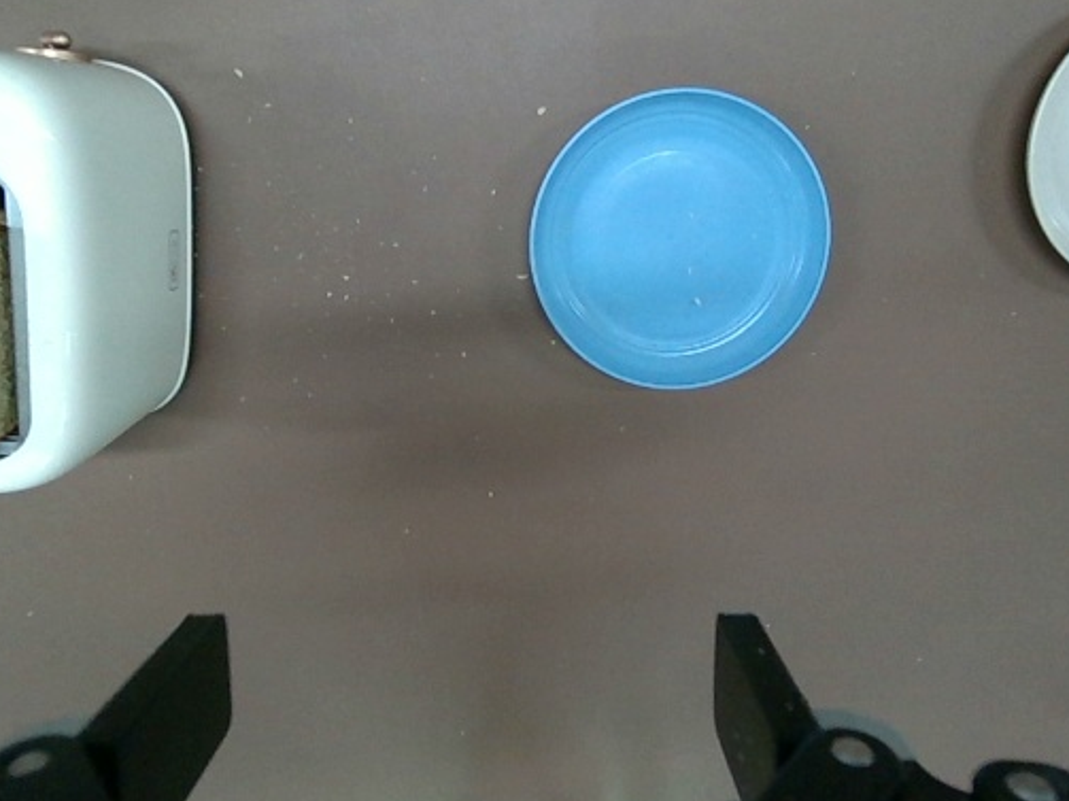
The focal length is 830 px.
Query: what's the real distance the toaster seen at column 45, row 134 to the blue plate seen at column 679, row 226
No need to be exact. Don't use digits.
Result: thirty-seven centimetres
Query: Is the blue plate seen at column 679, row 226's width under 8 centimetres?
Result: no
